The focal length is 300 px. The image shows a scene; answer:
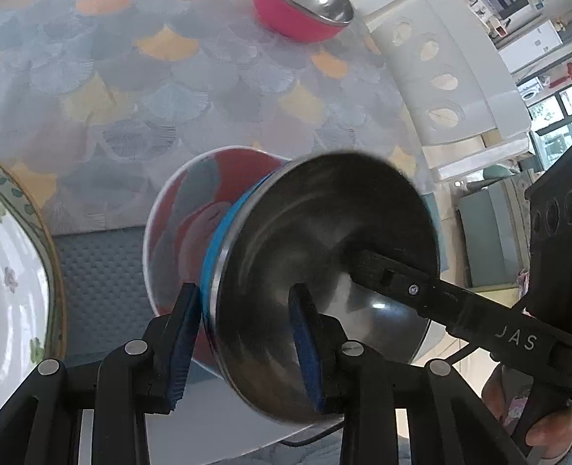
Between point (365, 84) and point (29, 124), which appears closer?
point (29, 124)

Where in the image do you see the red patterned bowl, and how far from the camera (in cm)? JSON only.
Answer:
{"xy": [187, 202], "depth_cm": 13.7}

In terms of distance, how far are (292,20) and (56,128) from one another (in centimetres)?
24.2

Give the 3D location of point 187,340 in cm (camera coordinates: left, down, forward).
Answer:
(3.1, 3.5, 8.9)

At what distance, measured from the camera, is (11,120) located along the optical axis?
141 mm

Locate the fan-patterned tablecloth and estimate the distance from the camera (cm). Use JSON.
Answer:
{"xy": [110, 51], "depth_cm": 19.0}

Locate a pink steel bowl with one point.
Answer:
(302,3)

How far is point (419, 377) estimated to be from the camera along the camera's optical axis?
2.82 inches

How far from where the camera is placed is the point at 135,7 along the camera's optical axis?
20.6 cm

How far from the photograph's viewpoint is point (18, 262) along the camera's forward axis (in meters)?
0.111

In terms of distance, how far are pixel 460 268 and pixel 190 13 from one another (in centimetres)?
205.5

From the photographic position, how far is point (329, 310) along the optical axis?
0.151 meters

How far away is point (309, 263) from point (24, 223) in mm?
152

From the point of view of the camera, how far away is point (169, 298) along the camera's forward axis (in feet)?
0.420

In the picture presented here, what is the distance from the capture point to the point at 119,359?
0.066 m

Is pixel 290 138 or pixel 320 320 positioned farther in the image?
pixel 290 138

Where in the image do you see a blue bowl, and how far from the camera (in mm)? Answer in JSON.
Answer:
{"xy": [319, 241], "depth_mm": 146}

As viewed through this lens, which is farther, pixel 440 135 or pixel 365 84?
pixel 440 135

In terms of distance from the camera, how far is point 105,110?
0.602 ft

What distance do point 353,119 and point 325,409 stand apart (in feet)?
0.998

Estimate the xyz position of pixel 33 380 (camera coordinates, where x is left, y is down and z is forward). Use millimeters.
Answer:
(63, 41, 49)
